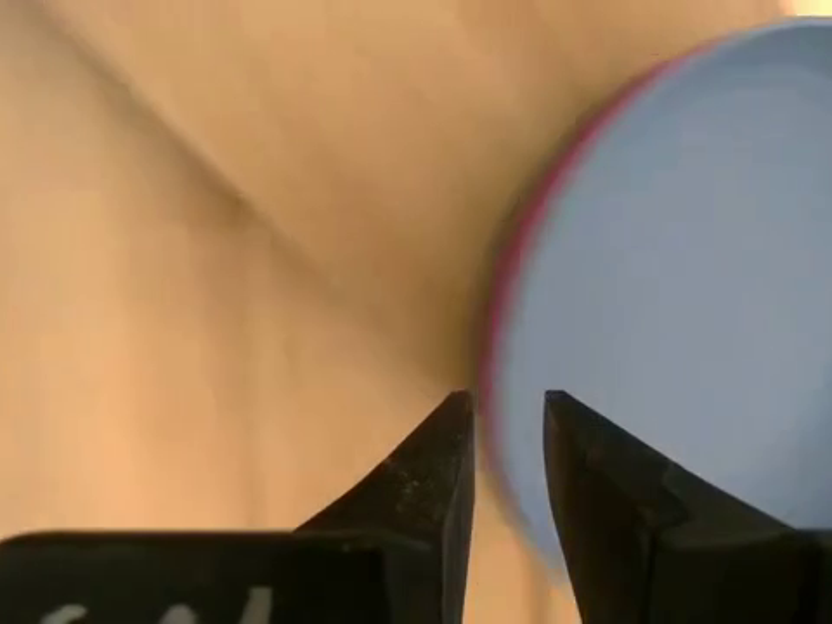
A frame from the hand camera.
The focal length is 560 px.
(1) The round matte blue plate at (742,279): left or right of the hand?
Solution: right
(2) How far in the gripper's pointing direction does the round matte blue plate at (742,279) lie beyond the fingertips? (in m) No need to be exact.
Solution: ~0.11 metres
